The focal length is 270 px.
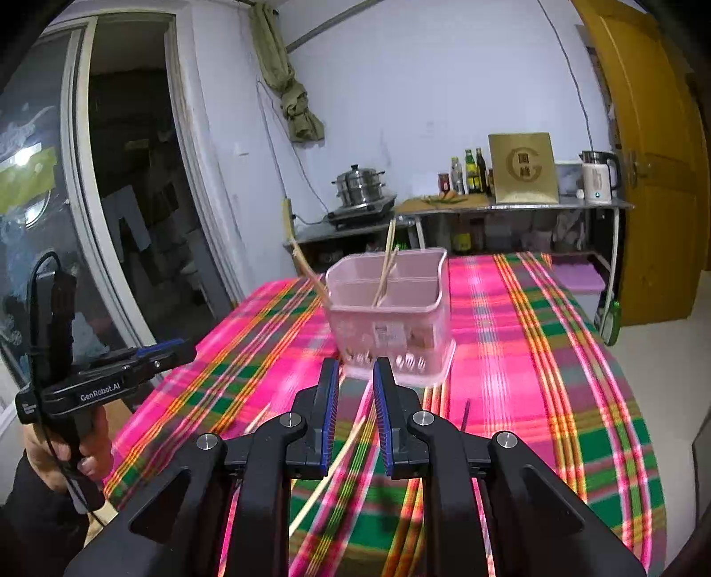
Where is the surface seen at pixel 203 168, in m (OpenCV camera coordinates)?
(-0.724, -0.623, 1.067)

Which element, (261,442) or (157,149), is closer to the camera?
(261,442)

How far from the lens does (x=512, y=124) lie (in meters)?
1.103

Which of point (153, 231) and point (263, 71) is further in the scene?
point (153, 231)

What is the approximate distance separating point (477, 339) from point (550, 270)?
30.1 cm

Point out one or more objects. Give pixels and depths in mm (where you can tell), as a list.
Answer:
- pink utensil holder (391,320): 293 mm
- kettle (598,178)
- pale wooden chopstick (338,462): 247 mm
- dark chopstick (465,415): 257 mm

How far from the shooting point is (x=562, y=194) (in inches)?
38.99

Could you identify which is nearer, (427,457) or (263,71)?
(427,457)

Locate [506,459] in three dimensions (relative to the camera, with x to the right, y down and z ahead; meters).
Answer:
(0.041, 0.044, 0.056)

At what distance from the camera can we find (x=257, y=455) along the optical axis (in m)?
0.061

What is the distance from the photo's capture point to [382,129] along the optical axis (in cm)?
142.1

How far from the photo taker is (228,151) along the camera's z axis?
3.632 feet

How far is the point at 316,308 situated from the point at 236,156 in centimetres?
106.1

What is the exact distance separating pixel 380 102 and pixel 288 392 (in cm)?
164.7

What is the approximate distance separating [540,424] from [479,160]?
4.822 feet

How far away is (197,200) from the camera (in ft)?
3.932

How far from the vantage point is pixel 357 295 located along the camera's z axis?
1.152ft

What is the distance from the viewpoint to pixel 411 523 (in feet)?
0.554
